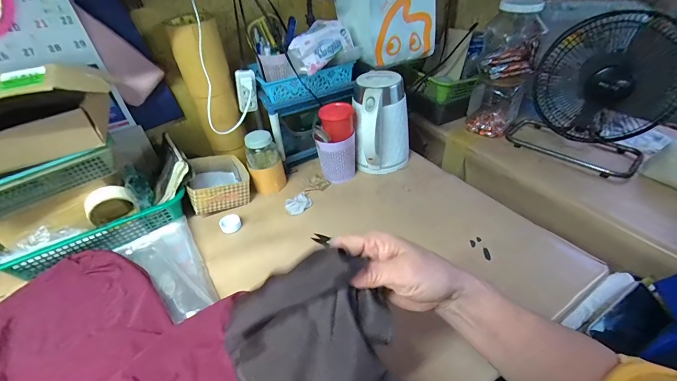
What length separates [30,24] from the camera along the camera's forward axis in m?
0.567

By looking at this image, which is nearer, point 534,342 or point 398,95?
point 534,342

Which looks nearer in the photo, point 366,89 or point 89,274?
point 89,274

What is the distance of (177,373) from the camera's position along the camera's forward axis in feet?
1.340

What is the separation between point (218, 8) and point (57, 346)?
0.726 meters

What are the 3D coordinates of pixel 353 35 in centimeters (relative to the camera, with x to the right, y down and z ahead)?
(3.8, -39.2, 79.5)

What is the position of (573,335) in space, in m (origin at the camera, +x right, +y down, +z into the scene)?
(0.242, 0.149, 0.325)

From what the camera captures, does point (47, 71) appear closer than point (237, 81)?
Yes

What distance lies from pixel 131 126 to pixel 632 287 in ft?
3.526

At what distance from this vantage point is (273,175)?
2.482ft

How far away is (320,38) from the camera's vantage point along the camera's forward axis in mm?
705

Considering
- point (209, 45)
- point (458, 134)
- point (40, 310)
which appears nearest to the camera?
point (40, 310)

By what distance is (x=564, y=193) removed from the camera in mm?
734

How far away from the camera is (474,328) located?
301 millimetres

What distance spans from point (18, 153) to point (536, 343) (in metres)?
0.822

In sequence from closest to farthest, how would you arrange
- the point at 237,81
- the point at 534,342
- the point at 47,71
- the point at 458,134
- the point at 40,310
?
1. the point at 534,342
2. the point at 47,71
3. the point at 40,310
4. the point at 237,81
5. the point at 458,134

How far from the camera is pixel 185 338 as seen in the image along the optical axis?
1.444 ft

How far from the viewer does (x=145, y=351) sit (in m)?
0.437

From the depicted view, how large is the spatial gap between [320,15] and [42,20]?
61.2cm

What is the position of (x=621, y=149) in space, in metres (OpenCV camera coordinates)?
(0.751, -0.108, 0.835)

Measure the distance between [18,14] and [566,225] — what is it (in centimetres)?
121.1

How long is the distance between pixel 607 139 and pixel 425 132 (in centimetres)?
48.6

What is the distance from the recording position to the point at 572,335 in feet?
1.062
